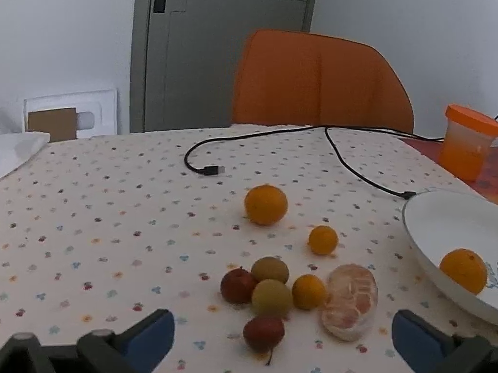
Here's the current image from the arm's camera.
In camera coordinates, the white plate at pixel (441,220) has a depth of 357 millimetres.
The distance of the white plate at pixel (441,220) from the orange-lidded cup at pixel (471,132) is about 243 millimetres.
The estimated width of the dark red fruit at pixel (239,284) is 22 millimetres.
